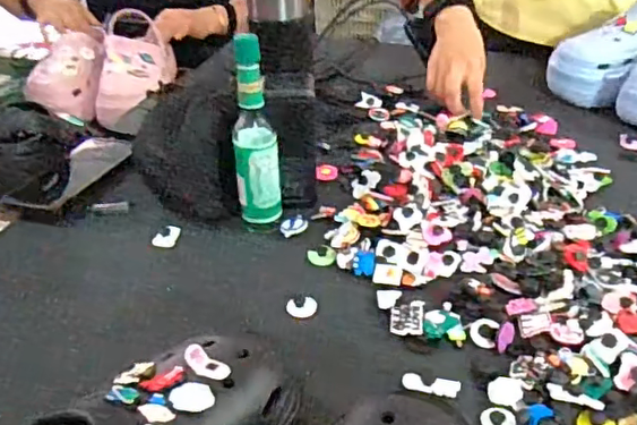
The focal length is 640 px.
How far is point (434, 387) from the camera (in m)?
0.47
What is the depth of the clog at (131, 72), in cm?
109.3
